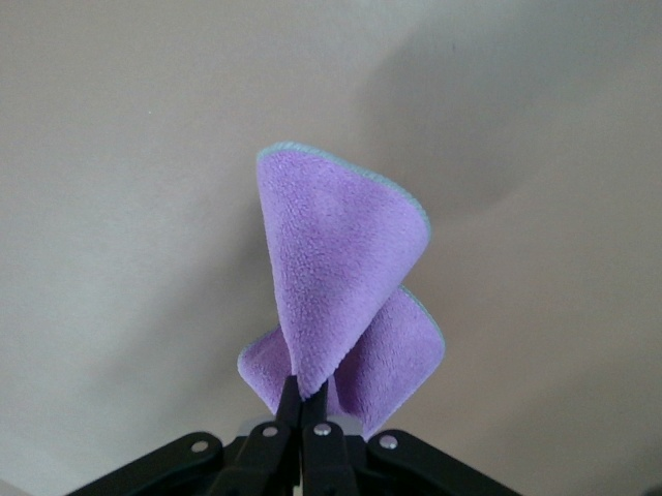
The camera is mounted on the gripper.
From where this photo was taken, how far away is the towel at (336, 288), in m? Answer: 0.162
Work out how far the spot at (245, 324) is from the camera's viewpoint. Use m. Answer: 0.435
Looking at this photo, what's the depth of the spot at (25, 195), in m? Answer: 0.381
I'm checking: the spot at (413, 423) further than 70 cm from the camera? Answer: No.
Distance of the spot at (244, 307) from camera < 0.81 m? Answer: Yes.
